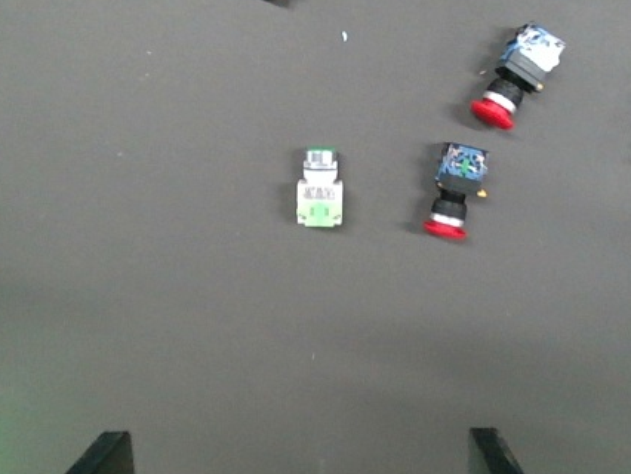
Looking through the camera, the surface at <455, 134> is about 18.9 inches away.
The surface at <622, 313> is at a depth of 20.2 inches.
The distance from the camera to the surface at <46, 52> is 18.6 inches.
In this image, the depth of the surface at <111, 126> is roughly 19.1 inches.
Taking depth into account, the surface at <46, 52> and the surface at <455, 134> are 13.4 inches apart.
